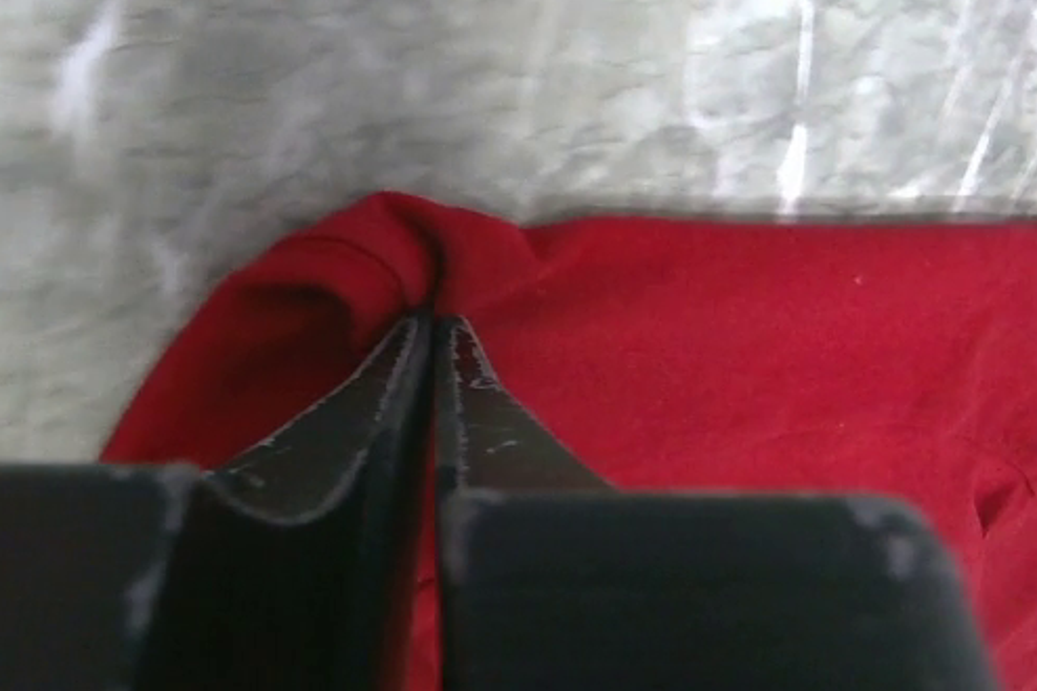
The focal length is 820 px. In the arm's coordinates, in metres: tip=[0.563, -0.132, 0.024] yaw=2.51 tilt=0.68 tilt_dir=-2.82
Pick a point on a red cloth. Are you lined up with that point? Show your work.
Red cloth: pixel (945, 366)
Going straight down, the gripper lands at: (423, 322)
Gap right in the picture ≈ 0.153 m
Gap up in the picture ≈ -0.041 m
Picture right, in the arm's axes = (cos(yaw), sin(yaw)) = (cos(2.51), sin(2.51)) = (-0.807, 0.590)
Picture up, in the arm's axes = (-sin(yaw), cos(yaw)) = (-0.590, -0.807)
Move = gap right × picture right + gap up × picture up = 0.153 × (-0.807, 0.590) + (-0.041) × (-0.590, -0.807) = (-0.099, 0.123) m
Target = tip + move = (0.563, -0.132) + (-0.099, 0.123) = (0.464, -0.009) m
Length of the move = √((-0.099)² + 0.123²) = 0.158 m
Lined up (within 0.02 m)? 0.158 ≥ 0.02, so no
